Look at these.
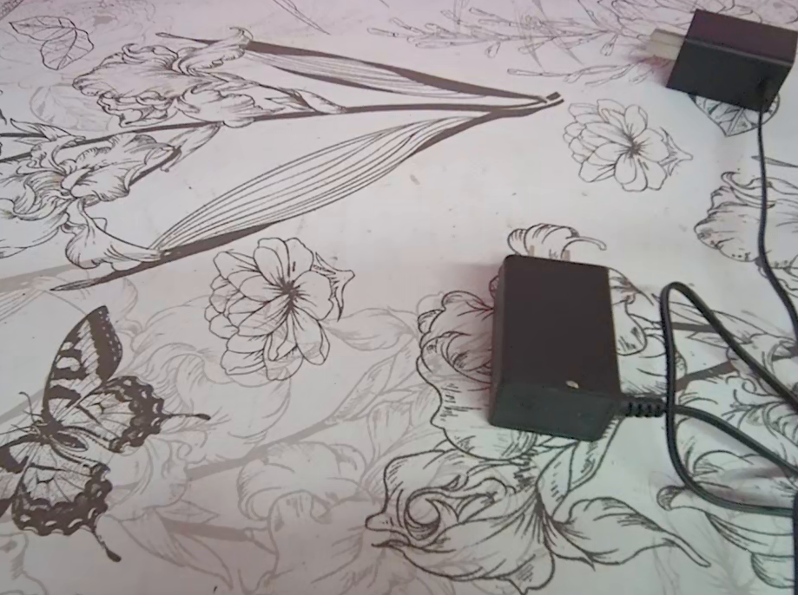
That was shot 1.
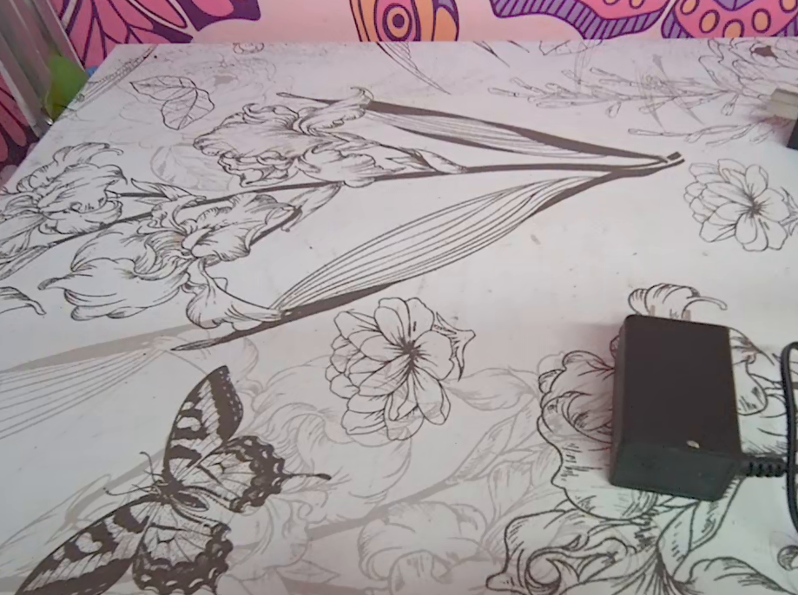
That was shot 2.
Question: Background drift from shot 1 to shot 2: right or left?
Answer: Right.

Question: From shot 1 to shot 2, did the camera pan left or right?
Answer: Left.

